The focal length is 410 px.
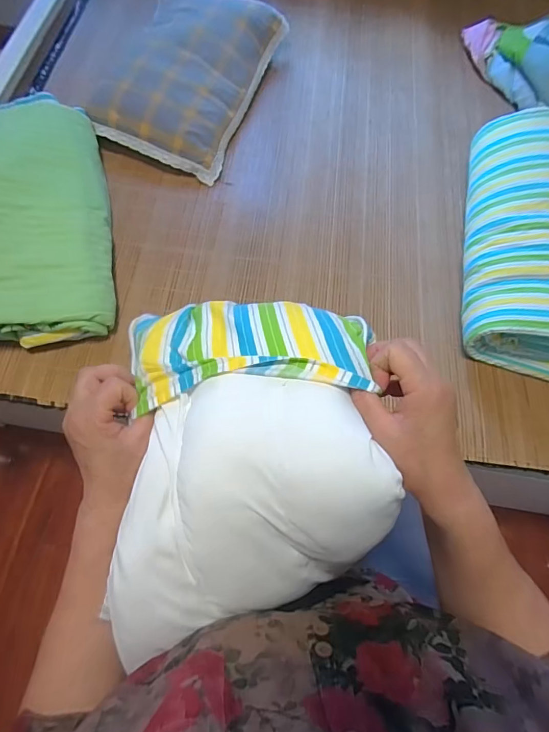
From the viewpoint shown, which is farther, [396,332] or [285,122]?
[285,122]

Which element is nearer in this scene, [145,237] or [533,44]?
[145,237]

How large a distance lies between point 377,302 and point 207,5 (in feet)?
2.901

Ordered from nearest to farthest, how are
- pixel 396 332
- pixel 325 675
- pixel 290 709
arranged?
pixel 290 709 → pixel 325 675 → pixel 396 332

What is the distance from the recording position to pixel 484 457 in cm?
72.8

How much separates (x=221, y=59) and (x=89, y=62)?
37.1cm

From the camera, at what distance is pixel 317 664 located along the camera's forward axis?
0.930ft

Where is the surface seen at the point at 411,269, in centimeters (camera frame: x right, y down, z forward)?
(28.5, -20.3, 87.5)

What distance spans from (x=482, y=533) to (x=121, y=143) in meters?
0.981

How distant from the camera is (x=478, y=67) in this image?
1.123 metres

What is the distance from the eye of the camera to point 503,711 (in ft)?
0.791

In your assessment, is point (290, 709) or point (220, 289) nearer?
point (290, 709)

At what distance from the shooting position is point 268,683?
268 millimetres

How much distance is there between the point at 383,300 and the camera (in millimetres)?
843

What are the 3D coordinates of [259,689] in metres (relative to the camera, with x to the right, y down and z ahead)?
(-0.010, 0.214, 0.264)

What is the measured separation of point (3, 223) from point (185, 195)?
374mm

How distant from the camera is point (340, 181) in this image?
37.52 inches

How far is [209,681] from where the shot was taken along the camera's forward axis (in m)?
0.264

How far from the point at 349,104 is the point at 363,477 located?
3.534 ft

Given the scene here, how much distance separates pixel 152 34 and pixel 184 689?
127.9 cm

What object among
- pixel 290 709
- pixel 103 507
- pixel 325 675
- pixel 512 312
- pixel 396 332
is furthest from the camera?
pixel 396 332

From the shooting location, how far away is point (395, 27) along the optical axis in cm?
120.0

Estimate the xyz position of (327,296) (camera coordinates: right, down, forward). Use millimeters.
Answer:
(107, -141, 837)
